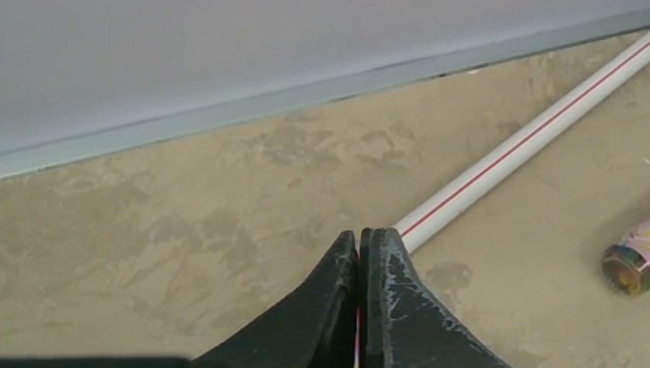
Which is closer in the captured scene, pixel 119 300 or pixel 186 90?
pixel 119 300

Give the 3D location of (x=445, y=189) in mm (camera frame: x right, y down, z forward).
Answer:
(98, 4, 531)

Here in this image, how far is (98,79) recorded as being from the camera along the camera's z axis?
20.53 inches

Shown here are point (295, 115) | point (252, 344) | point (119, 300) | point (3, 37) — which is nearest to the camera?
point (252, 344)

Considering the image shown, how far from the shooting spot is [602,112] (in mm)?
616

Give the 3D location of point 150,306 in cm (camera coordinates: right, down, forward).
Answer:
(-12.2, 8.6, 49.6)

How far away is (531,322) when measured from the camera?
0.511m

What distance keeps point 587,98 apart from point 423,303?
0.552 meters

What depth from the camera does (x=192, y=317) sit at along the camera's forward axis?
495mm

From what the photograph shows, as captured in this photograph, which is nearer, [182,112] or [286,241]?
[286,241]

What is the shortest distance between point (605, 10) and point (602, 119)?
15.5 centimetres

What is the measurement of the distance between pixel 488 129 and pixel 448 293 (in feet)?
0.535

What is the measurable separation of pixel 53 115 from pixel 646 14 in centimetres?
60.7

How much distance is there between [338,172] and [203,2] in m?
0.174

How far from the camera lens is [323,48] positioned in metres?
0.579

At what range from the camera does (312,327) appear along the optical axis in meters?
0.091

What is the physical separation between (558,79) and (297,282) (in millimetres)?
327

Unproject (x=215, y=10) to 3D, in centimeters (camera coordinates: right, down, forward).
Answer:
(-8.0, -12.9, 49.8)

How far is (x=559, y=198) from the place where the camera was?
56.4 centimetres

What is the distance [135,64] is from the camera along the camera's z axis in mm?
519

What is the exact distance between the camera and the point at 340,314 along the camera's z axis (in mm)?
99

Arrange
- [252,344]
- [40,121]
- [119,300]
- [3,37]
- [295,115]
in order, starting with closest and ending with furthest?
[252,344]
[3,37]
[119,300]
[40,121]
[295,115]

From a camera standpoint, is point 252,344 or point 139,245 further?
point 139,245
